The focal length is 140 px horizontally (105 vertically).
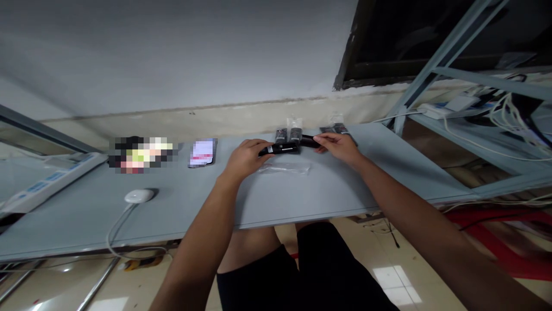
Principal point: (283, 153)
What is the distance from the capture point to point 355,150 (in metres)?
0.336

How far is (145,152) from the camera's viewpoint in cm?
41.9

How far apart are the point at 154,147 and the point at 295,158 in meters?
0.447

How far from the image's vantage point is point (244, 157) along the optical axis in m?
0.315

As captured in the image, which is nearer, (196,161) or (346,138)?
(346,138)

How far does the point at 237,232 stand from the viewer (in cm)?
33.3

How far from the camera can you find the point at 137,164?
403 millimetres

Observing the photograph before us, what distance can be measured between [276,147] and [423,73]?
19.48 inches

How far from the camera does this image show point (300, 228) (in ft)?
1.621

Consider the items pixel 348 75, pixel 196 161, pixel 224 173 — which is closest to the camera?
pixel 224 173

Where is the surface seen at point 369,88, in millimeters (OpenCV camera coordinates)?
(308, -309, 493)

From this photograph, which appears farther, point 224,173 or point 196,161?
point 196,161

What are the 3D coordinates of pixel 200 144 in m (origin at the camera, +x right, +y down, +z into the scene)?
(-0.283, -0.043, 0.470)

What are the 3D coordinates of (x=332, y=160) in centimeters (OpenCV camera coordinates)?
(15.2, 2.7, 42.7)

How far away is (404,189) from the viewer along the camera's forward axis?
279 mm

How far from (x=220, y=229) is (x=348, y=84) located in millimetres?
640

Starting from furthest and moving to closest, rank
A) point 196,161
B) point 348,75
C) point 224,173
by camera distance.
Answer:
point 348,75
point 196,161
point 224,173

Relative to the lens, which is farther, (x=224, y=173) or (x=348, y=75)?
(x=348, y=75)

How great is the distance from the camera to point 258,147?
336 millimetres

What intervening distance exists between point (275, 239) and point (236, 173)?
0.285 metres

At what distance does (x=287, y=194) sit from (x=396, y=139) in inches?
18.35

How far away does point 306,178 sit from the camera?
0.383 meters

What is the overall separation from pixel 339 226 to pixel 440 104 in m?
1.009
